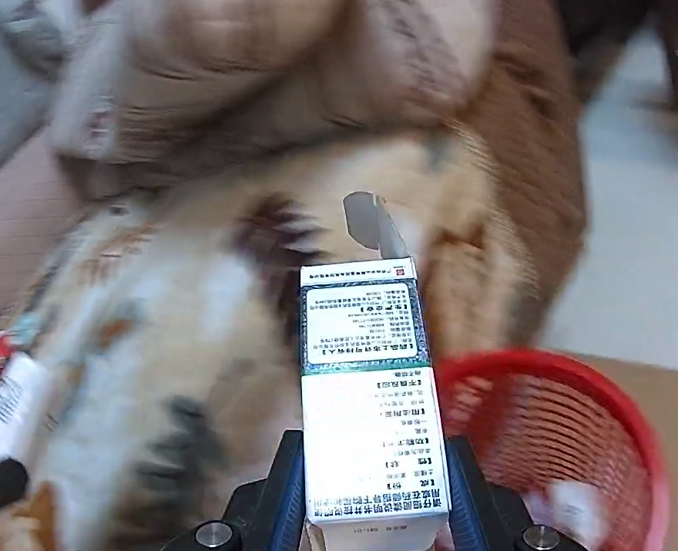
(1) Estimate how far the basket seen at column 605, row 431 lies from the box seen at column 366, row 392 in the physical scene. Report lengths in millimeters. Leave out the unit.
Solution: 207
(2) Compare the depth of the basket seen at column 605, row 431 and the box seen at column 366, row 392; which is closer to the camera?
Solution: box
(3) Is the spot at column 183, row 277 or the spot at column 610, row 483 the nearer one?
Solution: spot at column 610, row 483
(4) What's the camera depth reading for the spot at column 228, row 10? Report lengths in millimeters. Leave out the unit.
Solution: 243
